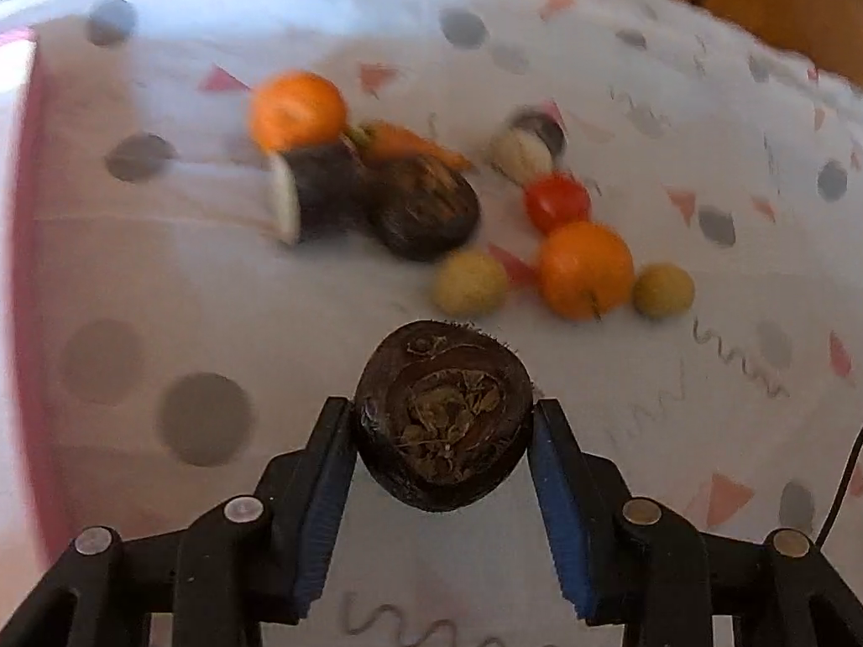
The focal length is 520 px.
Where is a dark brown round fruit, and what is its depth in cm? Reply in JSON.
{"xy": [445, 420], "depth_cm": 10.9}
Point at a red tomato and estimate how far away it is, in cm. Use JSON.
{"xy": [556, 204], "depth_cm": 22.1}
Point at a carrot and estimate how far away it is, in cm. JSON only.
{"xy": [407, 143], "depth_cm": 21.3}
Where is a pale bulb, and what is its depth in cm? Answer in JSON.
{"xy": [525, 149], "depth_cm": 23.3}
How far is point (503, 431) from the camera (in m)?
0.108
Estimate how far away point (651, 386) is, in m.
0.199
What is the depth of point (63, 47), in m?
0.213
